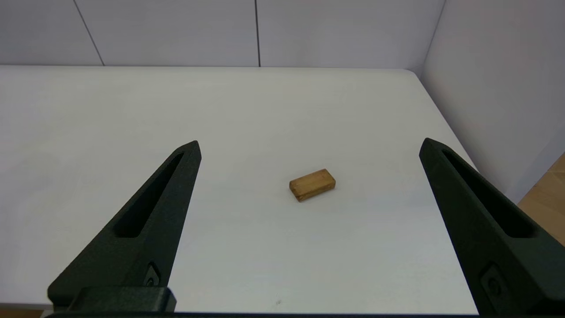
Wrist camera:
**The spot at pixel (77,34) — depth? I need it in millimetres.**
about 676 mm

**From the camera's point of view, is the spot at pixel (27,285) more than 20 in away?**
nope

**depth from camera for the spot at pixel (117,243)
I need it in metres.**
about 0.074 m

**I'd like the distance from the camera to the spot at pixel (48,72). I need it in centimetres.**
about 73.6 cm

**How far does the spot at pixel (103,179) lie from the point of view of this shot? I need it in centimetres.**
about 43.4 cm

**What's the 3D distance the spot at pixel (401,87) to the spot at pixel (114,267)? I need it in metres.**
about 0.695 m

